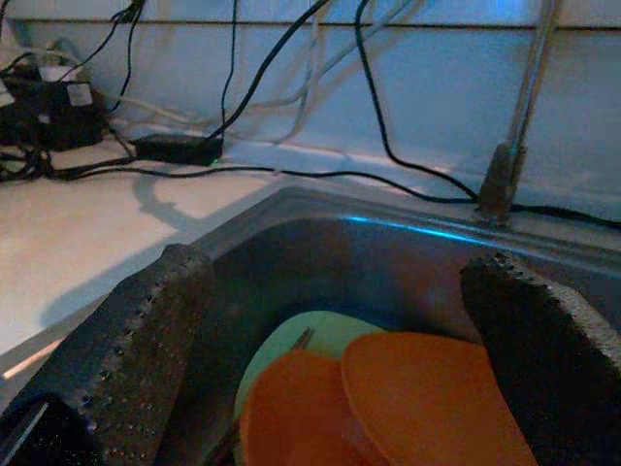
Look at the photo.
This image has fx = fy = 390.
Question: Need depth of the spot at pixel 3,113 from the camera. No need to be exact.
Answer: ~62 cm

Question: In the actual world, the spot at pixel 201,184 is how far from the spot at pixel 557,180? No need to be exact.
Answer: ~44 cm

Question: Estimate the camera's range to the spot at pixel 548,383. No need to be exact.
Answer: ~7 cm

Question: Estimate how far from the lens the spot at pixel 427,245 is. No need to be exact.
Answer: ~43 cm

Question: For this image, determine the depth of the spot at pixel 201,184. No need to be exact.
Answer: ~53 cm

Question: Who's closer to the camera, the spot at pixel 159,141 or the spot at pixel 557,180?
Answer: The spot at pixel 557,180

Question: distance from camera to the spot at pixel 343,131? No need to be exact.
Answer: ~52 cm

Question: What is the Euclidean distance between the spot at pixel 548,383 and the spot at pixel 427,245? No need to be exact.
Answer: ~37 cm

